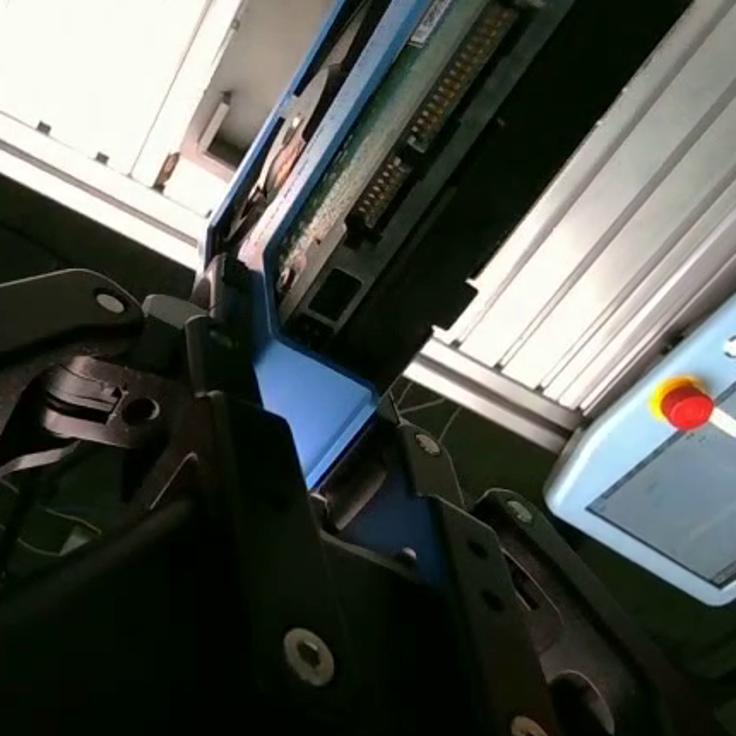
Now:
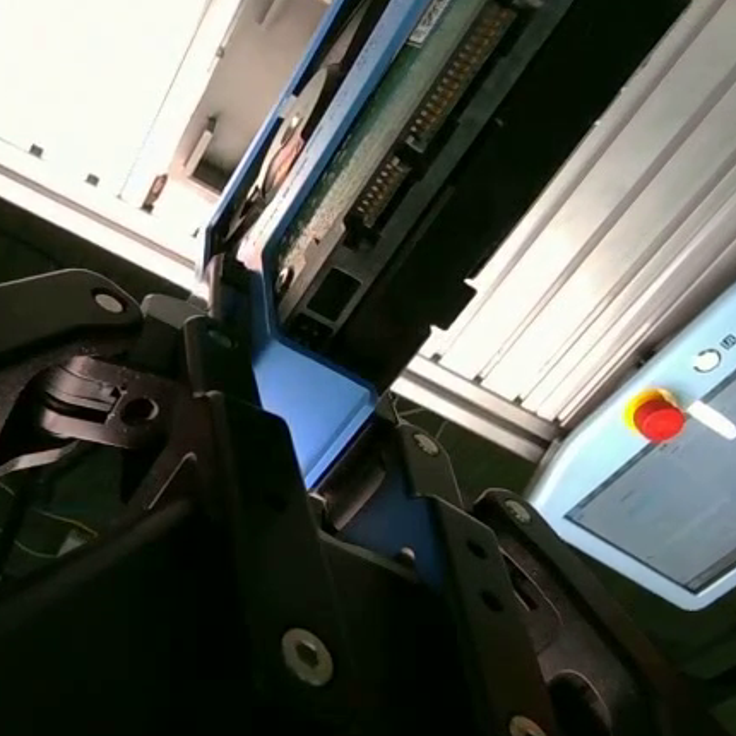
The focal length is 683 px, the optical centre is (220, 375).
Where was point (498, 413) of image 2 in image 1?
[519, 402]
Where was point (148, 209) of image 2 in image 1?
[159, 189]
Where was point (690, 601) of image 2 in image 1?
[714, 596]
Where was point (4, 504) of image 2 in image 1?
[6, 502]
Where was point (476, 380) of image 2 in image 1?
[497, 368]
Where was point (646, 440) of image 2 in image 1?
[673, 429]
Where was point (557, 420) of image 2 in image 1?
[579, 408]
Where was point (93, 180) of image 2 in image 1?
[102, 159]
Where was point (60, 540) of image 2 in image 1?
[64, 537]
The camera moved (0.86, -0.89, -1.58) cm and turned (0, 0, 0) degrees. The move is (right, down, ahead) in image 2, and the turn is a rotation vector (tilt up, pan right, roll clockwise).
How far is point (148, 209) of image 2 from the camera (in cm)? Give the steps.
In image 1: (159, 189)
Lens distortion: small
Without the rotation = (159, 189) rotated by (0, 0, 0) degrees = (159, 189)
Parallax in y = 189 - 209 = -20 px
Pixels from centre = 189 - 375 = -186 px
Depth = (focal length × move down - pixels from centre × move ahead) / parallax = (683 × (-0.89) - (-186) × (-1.58)) / (-20) = (-607.87 - 293.88) / (-20) = -901.75 / (-20) = 45.1 cm
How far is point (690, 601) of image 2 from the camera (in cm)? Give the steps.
In image 1: (714, 596)
Lens distortion: too large to triangulate
Depth ≈ 57.6 cm
